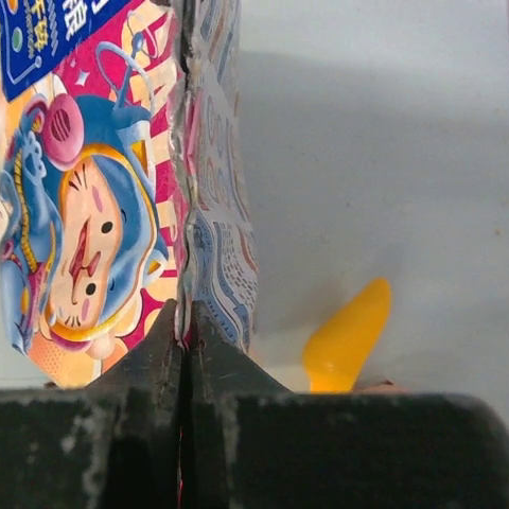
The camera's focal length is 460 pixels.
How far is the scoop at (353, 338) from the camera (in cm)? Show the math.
True span ≈ 4.6 cm
Endpoints: (325, 323), (372, 348)
Span in the image = √((372 - 325)² + (348 - 323)²) = 53 px
Distance from the camera = focal length × true span / span in the image = 460 × 4.6 / 53 = 39.9 cm
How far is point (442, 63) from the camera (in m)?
0.527
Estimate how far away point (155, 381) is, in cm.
8.3
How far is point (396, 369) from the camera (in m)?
0.483
